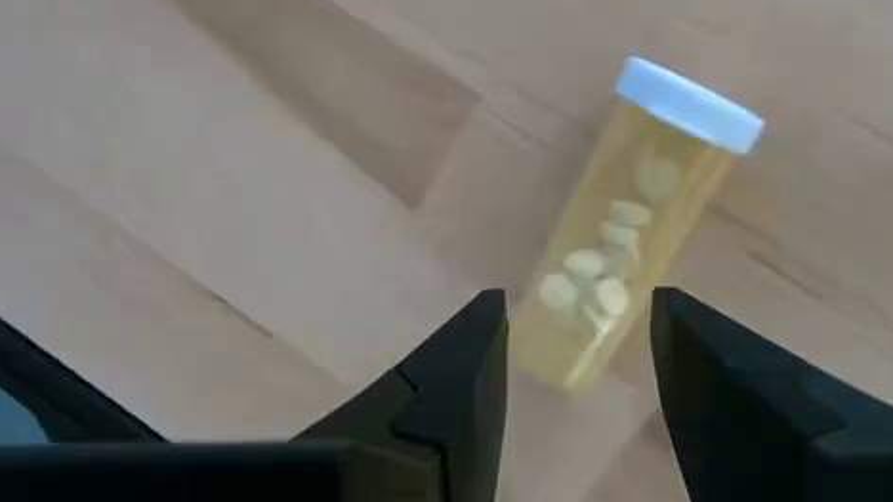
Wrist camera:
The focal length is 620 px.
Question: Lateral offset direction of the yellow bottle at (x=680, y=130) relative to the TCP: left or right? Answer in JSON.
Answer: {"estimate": "right"}

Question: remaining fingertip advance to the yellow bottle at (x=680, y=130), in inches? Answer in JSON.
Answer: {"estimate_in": 0.6}

